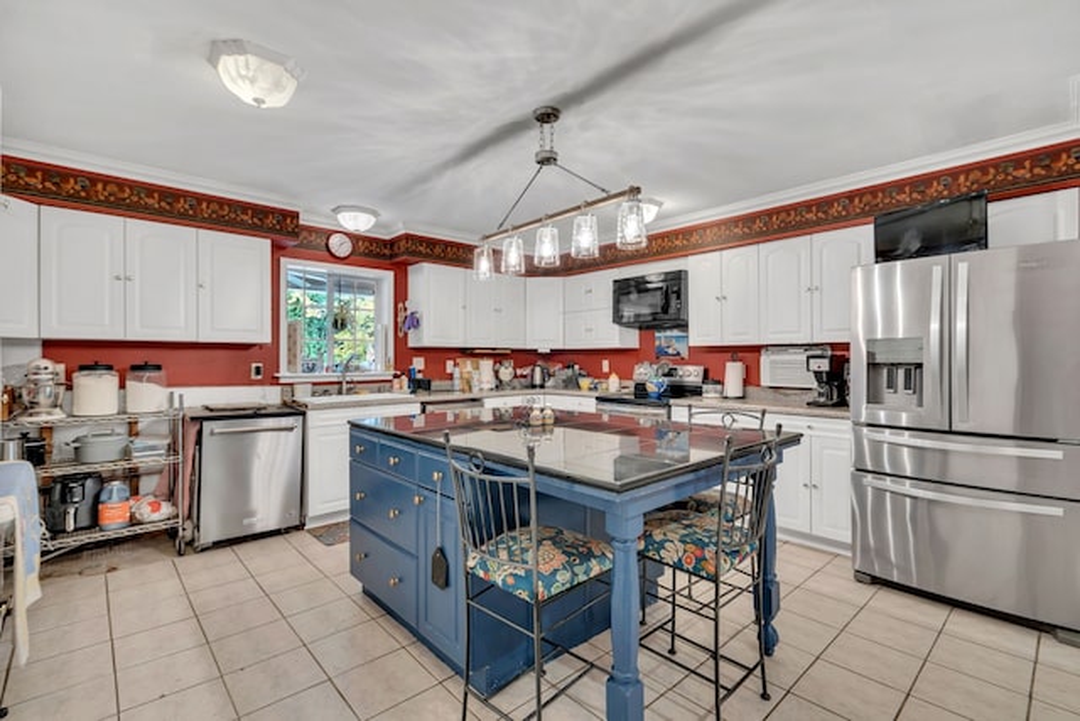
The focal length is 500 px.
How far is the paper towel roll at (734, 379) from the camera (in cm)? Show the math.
Edge pixels: (734, 360), (734, 398)
Real size: about 32.3 cm
Apparent size = 398 - 360 = 38 px
Distance from the camera = focal length * real size / apparent size = 500 * 32.3 / 38 = 425.0 cm
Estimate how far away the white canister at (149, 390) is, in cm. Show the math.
Edge pixels: (146, 361), (146, 413)
Real size: about 35.1 cm
Apparent size = 413 - 361 = 52 px
Distance from the camera = focal length * real size / apparent size = 500 * 35.1 / 52 = 337.5 cm
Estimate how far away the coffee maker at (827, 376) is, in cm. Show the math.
Edge pixels: (833, 353), (833, 406)
Real size: about 38.6 cm
Apparent size = 406 - 353 = 53 px
Distance from the camera = focal length * real size / apparent size = 500 * 38.6 / 53 = 364.2 cm
